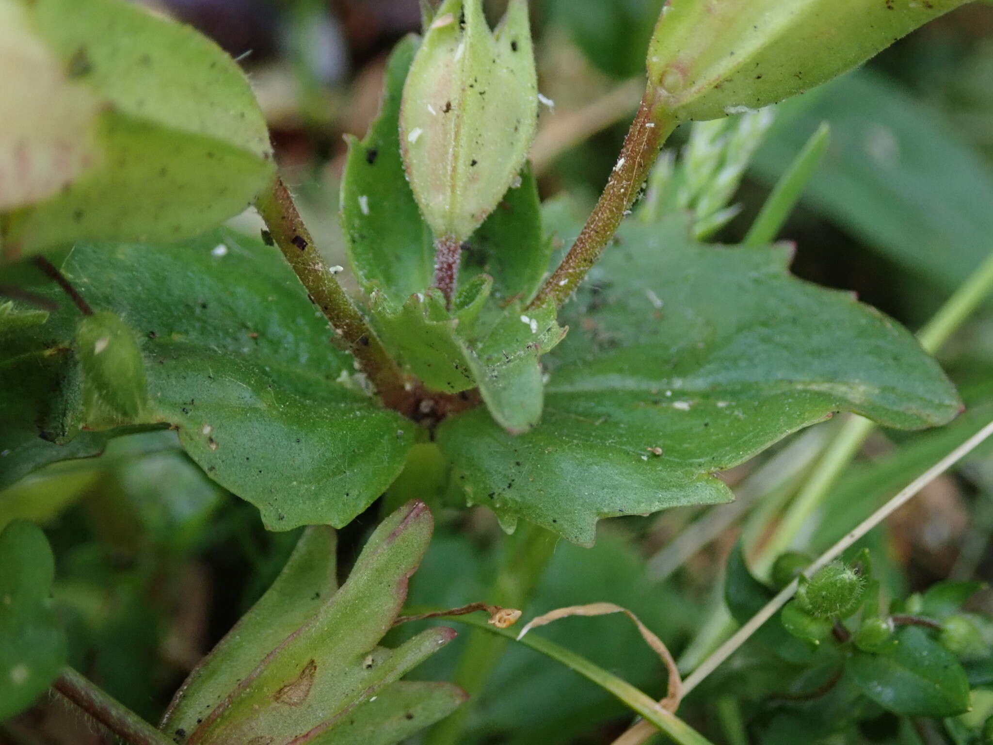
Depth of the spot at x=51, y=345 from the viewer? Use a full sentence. The z-distance from the camera to the spot at x=51, y=345 is 2.7 inches.
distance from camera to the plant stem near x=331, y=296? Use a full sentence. The camera's distance to the plant stem near x=331, y=296 comes out to 2.8 inches.
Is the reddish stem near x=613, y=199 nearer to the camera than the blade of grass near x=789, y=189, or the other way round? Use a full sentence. In this photo, of the blade of grass near x=789, y=189 and the reddish stem near x=613, y=199, the one closer to the camera is the reddish stem.
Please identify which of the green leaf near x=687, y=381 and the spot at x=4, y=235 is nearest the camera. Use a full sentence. Between the green leaf near x=687, y=381 and the spot at x=4, y=235, the one more in the foreground is the spot at x=4, y=235.
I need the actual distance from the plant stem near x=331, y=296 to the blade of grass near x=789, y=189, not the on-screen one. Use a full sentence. The segment joining the plant stem near x=331, y=296 and the blade of grass near x=789, y=189 has a length of 1.5 inches.
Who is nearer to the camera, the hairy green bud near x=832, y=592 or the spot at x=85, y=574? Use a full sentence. The nearer to the camera, of the hairy green bud near x=832, y=592 and the spot at x=85, y=574, is the hairy green bud near x=832, y=592.
